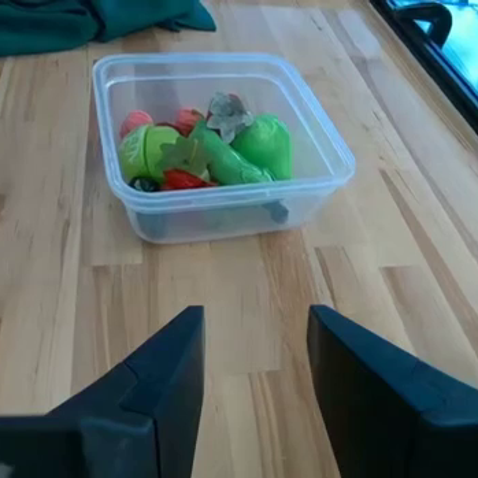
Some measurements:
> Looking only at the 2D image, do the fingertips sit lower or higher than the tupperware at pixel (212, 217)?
lower
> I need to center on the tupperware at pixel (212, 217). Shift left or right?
left
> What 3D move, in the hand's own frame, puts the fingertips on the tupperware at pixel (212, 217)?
left 0.017m, down 0.033m, forward 0.204m
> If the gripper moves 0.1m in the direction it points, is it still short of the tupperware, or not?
yes
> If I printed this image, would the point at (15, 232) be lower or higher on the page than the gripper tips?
higher
